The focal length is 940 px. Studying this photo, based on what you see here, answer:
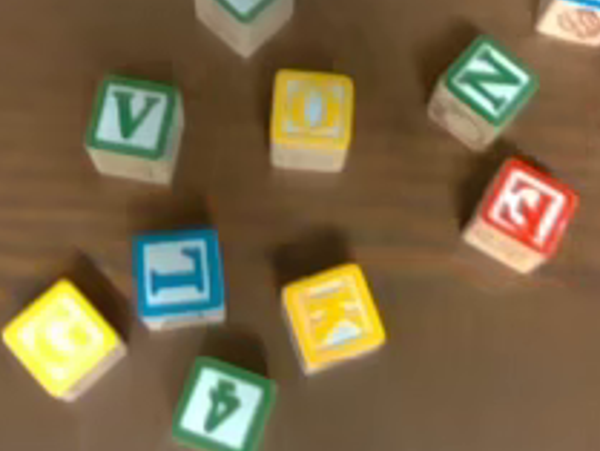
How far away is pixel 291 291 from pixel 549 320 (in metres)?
0.11

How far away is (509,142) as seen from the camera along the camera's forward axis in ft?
1.28

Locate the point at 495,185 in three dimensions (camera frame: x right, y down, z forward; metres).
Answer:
(0.074, -0.015, 0.353)

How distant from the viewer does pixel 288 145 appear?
35.6cm

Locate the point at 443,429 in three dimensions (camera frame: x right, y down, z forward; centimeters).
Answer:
(5.5, 7.8, 35.8)

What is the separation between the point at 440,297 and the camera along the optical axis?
0.37 metres

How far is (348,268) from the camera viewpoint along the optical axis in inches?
13.41

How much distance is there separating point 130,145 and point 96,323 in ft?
0.22

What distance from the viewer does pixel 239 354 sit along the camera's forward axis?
361 millimetres

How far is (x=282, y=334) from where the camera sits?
0.36 metres

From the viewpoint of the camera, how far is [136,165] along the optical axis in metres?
0.36

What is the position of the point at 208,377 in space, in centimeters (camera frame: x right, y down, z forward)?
(-3.2, 5.3, 32.9)

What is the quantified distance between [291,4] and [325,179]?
0.08 metres

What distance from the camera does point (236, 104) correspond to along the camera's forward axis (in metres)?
0.39

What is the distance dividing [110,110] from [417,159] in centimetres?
12.5

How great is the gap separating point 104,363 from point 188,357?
0.114ft

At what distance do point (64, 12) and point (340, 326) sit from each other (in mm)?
180

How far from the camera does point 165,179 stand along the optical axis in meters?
0.37
